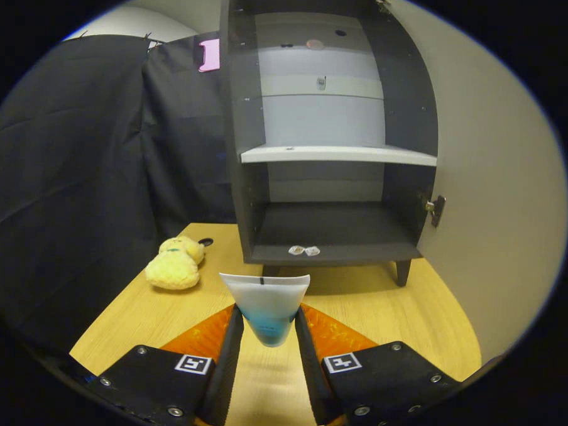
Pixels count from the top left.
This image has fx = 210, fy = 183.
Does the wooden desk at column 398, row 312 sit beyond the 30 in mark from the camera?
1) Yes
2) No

2) No

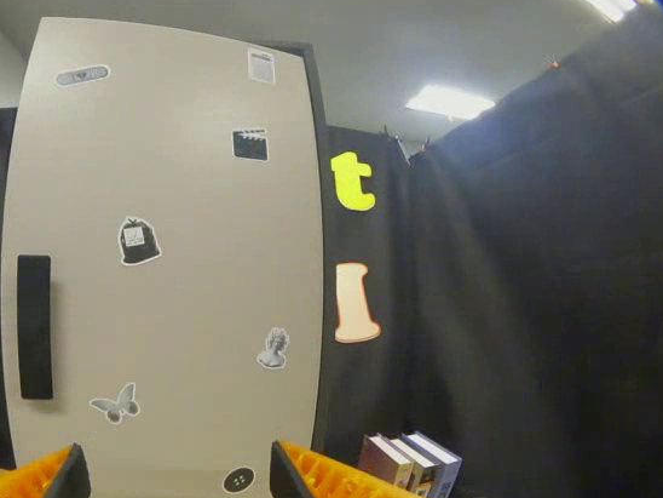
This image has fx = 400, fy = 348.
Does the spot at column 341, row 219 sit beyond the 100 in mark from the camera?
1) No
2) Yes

1) No

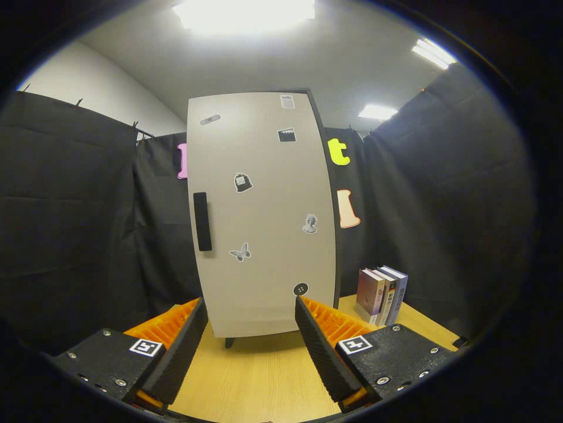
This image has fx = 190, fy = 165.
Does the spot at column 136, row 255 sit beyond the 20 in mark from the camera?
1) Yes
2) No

1) Yes

